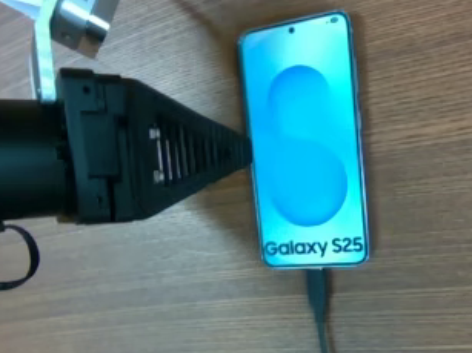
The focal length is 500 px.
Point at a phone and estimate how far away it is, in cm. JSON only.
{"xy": [297, 52], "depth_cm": 29.1}
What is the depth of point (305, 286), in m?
0.323
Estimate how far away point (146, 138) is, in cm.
23.8
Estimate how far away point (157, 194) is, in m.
0.245
